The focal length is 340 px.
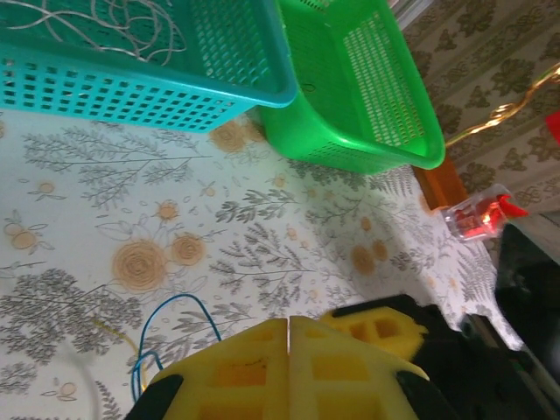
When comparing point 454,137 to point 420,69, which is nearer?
point 454,137

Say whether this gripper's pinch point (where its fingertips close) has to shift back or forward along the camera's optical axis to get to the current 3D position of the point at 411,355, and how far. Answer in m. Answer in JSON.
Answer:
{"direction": "forward", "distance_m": 0.047}

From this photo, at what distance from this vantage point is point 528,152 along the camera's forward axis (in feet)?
2.026

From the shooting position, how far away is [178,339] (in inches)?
10.29

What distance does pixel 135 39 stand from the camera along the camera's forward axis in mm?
342

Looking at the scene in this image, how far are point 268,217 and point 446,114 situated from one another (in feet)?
1.808

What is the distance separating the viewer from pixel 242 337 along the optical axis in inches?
3.12

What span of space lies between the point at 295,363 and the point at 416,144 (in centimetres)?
46.4

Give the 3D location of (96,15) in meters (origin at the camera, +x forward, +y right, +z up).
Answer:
(0.327, -0.181, 0.190)

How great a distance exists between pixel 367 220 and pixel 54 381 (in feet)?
1.210

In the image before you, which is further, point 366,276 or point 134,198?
point 366,276

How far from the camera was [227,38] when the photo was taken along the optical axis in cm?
35.3

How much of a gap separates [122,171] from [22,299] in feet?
0.393

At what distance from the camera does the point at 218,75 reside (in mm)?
358

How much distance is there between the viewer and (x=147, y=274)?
0.267 meters

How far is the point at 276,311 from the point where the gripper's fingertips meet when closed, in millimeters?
236

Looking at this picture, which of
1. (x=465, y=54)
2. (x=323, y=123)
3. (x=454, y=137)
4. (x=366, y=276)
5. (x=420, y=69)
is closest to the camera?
(x=323, y=123)

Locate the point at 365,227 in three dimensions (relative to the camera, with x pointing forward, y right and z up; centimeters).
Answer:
(44.8, 10.8, -2.3)

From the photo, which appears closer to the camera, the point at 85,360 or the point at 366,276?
the point at 85,360

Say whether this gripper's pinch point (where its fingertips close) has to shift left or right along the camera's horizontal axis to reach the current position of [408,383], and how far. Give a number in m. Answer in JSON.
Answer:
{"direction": "right", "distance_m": 0.020}

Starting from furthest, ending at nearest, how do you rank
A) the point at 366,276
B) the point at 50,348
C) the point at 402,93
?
the point at 402,93 > the point at 366,276 > the point at 50,348

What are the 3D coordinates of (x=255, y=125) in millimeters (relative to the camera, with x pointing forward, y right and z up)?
(405, -33, 101)

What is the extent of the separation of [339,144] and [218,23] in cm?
18.8

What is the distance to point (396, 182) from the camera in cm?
54.0

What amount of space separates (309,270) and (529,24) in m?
0.609

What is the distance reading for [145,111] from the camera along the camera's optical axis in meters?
0.281

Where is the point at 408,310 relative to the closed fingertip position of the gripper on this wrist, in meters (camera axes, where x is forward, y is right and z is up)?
(0.057, 0.054, -0.010)
